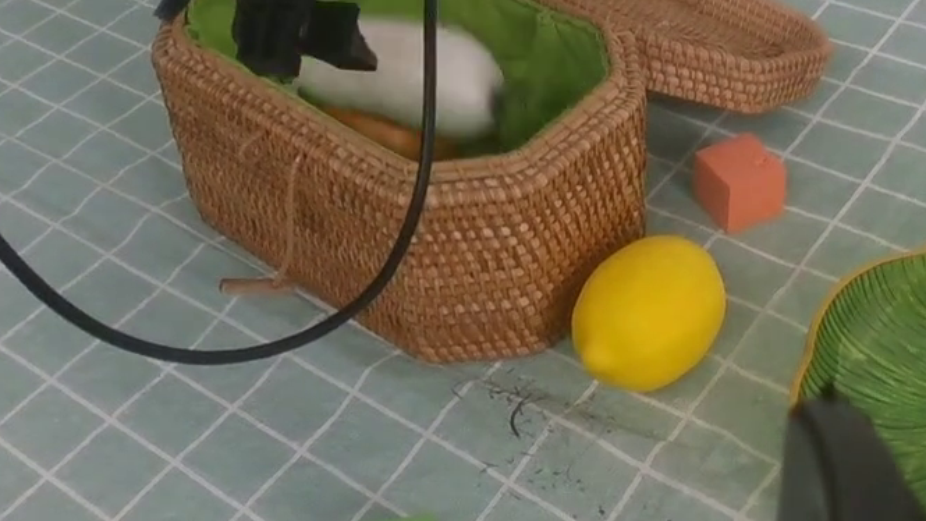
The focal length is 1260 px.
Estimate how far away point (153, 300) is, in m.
0.713
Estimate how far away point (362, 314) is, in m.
0.664
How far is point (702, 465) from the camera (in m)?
0.585
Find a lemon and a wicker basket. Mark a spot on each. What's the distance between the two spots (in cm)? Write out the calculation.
Lemon: pixel (649, 312), depth ≈ 58.8 cm
Wicker basket: pixel (297, 183), depth ≈ 62.5 cm
Offset in the image plane ≈ 17.9 cm
Depth offset = 62.5 − 58.8 = 3.7 cm
Total distance = √(offset in the image plane² + depth offset²) = √(17.9² + 3.7²) = 18.3 cm
